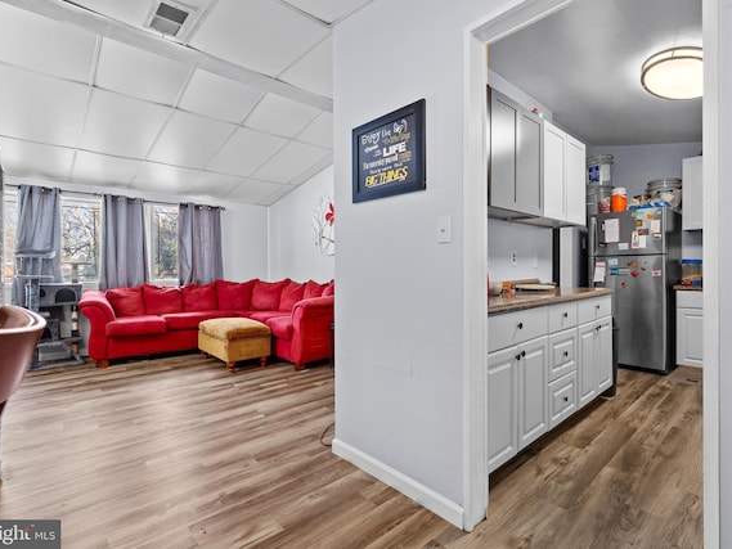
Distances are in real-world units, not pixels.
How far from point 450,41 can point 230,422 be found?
2593 mm

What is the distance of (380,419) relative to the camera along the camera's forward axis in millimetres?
2016

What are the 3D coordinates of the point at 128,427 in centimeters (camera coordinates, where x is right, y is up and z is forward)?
(-156, -101, 271)

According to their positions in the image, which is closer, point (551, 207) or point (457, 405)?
point (457, 405)

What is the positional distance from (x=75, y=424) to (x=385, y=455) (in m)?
2.17

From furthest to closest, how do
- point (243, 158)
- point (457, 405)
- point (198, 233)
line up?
1. point (198, 233)
2. point (243, 158)
3. point (457, 405)

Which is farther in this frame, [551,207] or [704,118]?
[551,207]

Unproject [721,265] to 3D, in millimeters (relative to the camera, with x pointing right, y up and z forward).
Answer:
(906, 23, 983)

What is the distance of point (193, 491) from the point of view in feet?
6.31

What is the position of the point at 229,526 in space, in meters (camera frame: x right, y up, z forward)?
(-0.55, -1.03, 1.66)

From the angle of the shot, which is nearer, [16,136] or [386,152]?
[386,152]

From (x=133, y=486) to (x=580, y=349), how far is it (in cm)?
267

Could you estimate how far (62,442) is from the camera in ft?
8.13

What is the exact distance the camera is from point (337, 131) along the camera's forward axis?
229cm

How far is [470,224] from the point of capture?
162 cm

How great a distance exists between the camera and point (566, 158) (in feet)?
10.2

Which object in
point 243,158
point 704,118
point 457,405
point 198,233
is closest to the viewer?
point 704,118

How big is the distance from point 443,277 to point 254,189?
4578mm

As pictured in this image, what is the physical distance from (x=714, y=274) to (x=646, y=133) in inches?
154

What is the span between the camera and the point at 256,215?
643 centimetres

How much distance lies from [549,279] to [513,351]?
2125 mm

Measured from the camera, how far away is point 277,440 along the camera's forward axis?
8.07 feet

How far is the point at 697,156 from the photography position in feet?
13.4
